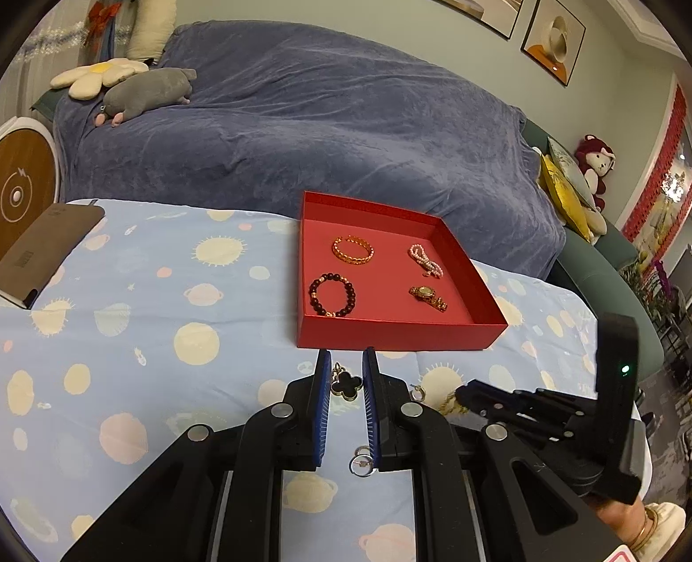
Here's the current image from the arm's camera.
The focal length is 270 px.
distance from the spot at pixel [374, 110] to the spot at pixel [478, 399]? I need it in m. Digits only. 1.158
Which sits closer to the camera, the spot at pixel [374, 110] or the spot at pixel [353, 338], in this frame? spot at pixel [353, 338]
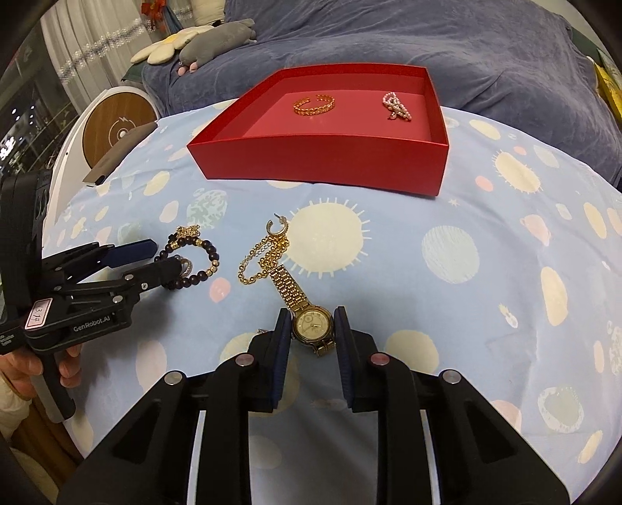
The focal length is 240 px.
distance from the spot at pixel [203, 388] to the spot at pixel [152, 210]? I need it in m. Digits only. 0.249
Which sits closer to the camera, the spot at pixel [307, 272] or the spot at pixel [145, 100], in this frame? spot at pixel [307, 272]
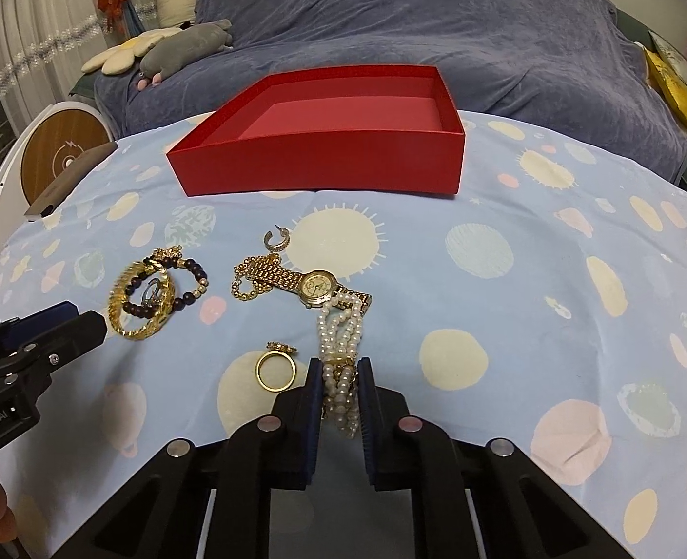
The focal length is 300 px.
distance from the spot at pixel [402, 456] to the spot at pixel [153, 249]? I need it in m. Digits only. 0.231
Which sits closer to the camera, the spot at pixel [99, 359] or the spot at pixel [402, 456], in this frame? spot at pixel [402, 456]
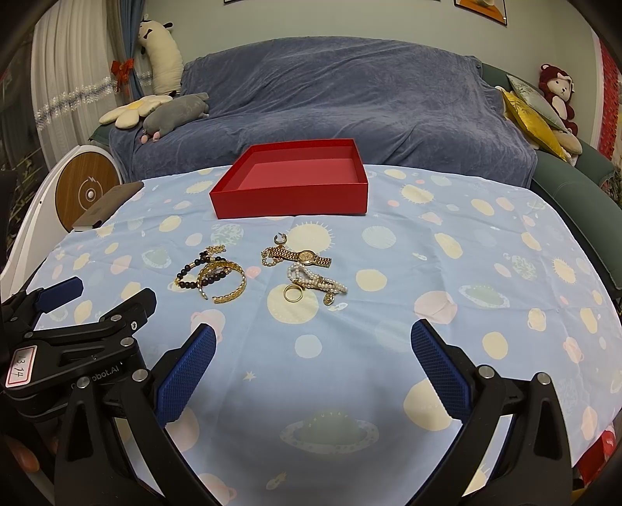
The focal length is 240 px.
distance from the spot at pixel [367, 82] to the spot at pixel [375, 71]? I need it in m. Digits only. 0.104
Which sits closer to the camera, the spot at pixel [375, 71] or the spot at pixel [439, 286], in this frame? spot at pixel [439, 286]
